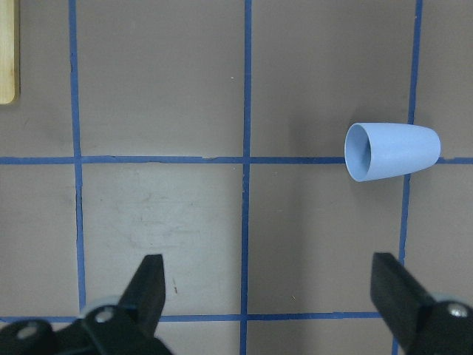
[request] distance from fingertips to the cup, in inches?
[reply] 12.5
